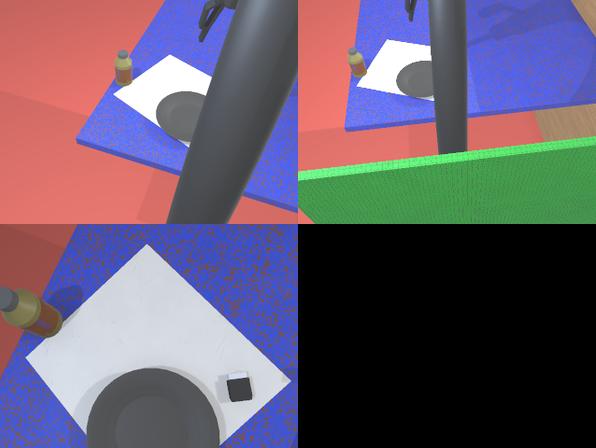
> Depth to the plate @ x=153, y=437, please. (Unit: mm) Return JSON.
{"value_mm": 356}
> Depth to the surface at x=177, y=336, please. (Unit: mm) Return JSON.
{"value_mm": 391}
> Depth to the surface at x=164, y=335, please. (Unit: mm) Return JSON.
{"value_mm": 394}
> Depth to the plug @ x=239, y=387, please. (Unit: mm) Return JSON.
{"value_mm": 352}
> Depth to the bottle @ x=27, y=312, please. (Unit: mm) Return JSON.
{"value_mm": 336}
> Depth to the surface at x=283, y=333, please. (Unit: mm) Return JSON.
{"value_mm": 374}
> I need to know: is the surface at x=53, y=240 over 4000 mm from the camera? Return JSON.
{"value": false}
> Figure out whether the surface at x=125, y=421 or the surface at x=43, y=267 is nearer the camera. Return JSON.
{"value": "surface at x=125, y=421"}
